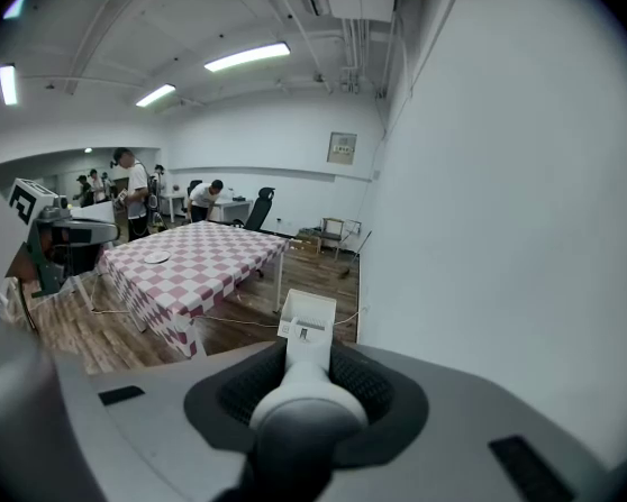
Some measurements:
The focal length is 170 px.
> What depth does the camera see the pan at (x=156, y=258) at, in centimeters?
75.4 centimeters.
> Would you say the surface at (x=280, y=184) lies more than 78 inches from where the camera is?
Yes.
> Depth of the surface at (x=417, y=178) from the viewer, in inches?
31.4 inches.
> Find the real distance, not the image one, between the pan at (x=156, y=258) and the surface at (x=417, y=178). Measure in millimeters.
1504 millimeters.
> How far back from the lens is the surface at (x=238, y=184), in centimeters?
345.3 centimeters.
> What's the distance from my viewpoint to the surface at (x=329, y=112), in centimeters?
254.3 centimeters.
